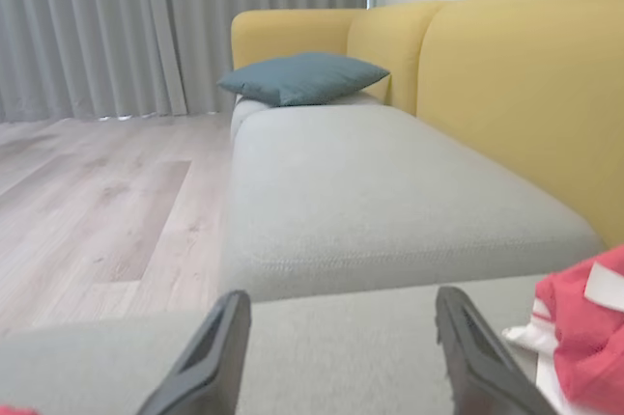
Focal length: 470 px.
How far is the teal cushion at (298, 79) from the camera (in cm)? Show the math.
True size ≈ 64.6 cm
Endpoints: (218, 83), (389, 75)
Size in the image = √((389 - 218)² + (83 - 75)²) = 171 px
Depth = focal length × true size / size in the image = 470 × 64.6 / 171 = 177.6 cm
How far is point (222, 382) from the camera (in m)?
0.08
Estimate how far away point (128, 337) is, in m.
0.41
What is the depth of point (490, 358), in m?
0.08
